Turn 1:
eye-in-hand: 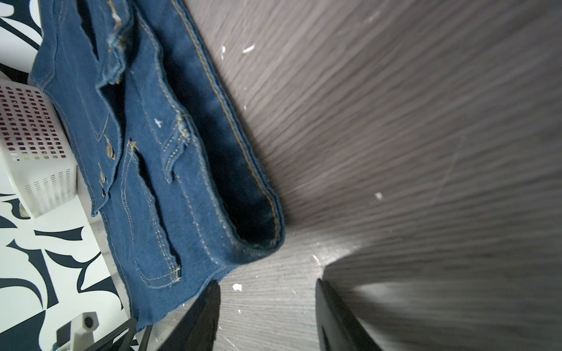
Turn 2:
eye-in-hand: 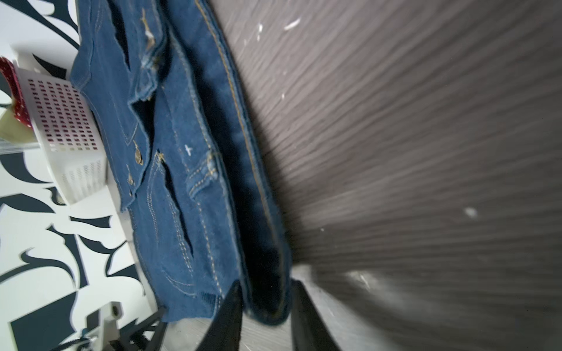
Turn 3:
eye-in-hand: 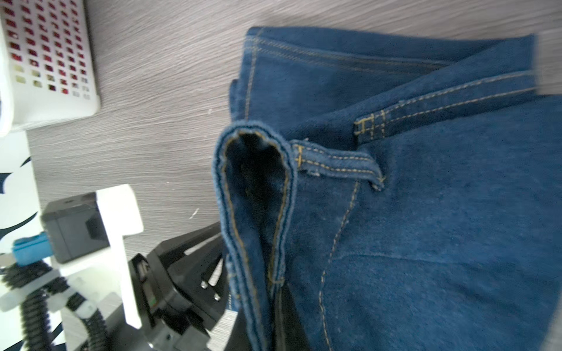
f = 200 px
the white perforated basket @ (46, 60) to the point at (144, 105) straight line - 11 centimetres
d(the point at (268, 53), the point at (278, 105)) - 5 centimetres
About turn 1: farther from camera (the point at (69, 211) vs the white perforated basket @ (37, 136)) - the point at (69, 211)
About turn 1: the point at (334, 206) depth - 8 centimetres
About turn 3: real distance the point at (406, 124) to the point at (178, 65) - 25 centimetres
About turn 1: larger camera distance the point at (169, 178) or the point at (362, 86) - the point at (169, 178)
